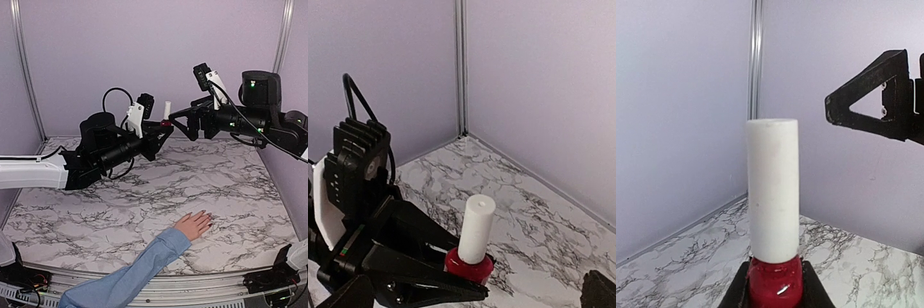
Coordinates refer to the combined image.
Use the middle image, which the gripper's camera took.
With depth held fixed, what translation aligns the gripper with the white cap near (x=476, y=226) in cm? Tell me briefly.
0.0 cm left and 0.5 cm up.
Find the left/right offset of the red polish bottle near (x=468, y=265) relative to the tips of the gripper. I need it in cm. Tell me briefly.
It's 0.5 cm left.
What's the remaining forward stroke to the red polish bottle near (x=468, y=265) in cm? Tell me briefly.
Close to 3.9 cm.
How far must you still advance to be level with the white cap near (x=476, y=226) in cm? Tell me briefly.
I'd say 3.6 cm.
